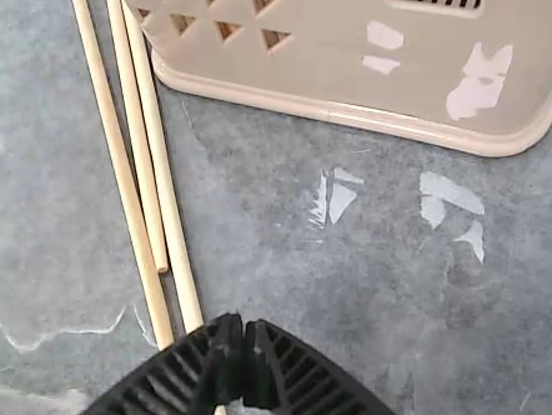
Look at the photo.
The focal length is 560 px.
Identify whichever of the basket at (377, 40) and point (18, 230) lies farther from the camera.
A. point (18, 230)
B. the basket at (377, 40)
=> A
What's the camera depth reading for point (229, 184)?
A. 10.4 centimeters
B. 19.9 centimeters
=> B
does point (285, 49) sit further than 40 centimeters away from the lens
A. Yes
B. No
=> B
